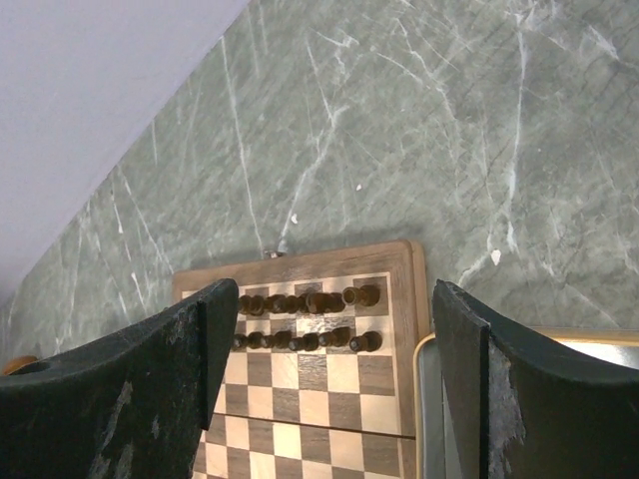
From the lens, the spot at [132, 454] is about 8 centimeters away.
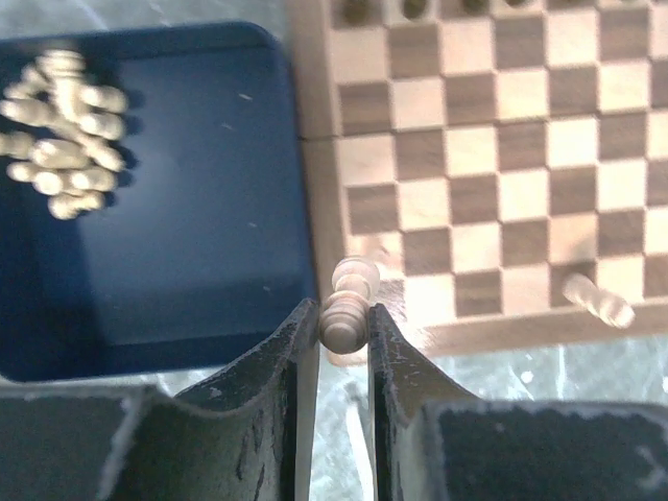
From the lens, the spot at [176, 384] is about 33 centimeters away.
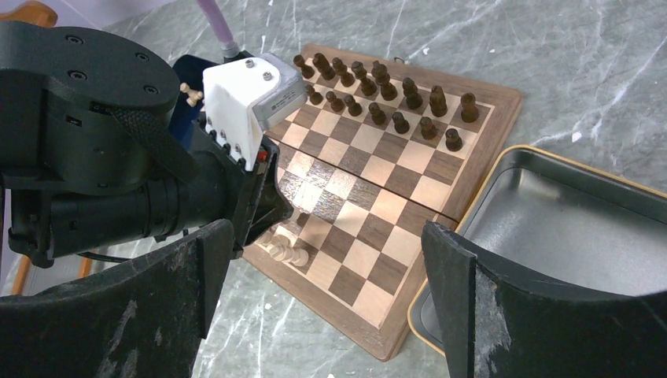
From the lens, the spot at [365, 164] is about 37 centimeters away.
